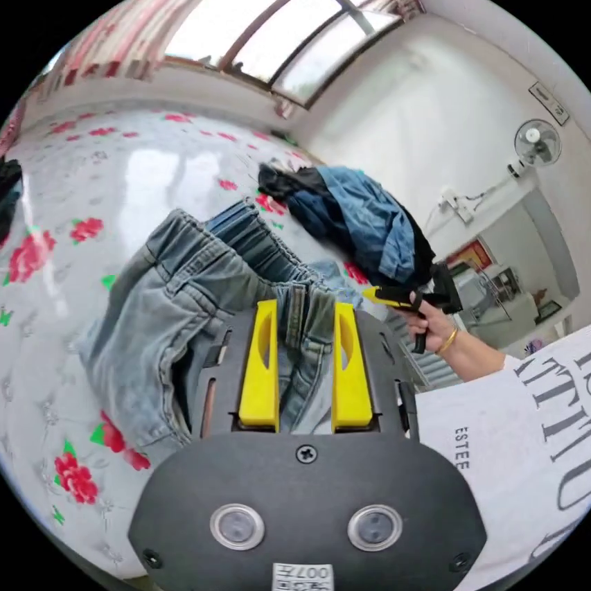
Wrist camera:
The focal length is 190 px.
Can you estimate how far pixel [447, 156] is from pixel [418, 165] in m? 0.39m
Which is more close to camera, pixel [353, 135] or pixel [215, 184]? The nearer one is pixel [215, 184].
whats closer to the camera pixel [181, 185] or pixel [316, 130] It looks like pixel [181, 185] is nearer.
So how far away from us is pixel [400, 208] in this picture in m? Roughly 0.97m from the viewpoint.
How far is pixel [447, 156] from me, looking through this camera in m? 1.46m or so.
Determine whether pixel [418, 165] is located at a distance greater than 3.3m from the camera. No.
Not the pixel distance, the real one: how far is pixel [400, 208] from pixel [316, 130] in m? Looks like 2.44m.
